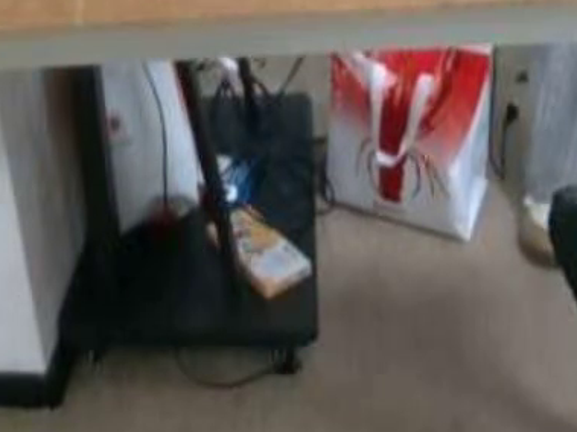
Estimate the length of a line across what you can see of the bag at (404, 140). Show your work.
Physical span ≈ 28.0 cm
Opposite edges: (330, 137), (486, 144)
Span in pixels = √((486 - 330)² + (144 - 137)²) = 156 px
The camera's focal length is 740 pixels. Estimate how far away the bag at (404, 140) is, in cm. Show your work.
Depth = focal length · physical span / span in pixels = 740 · 28.0 / 156 = 132.8 cm
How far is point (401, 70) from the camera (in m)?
1.300
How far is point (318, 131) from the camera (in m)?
1.642
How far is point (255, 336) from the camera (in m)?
1.123
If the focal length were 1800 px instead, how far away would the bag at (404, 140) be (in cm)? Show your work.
Depth = focal length · physical span / span in pixels = 1800 · 28.0 / 156 = 323.1 cm
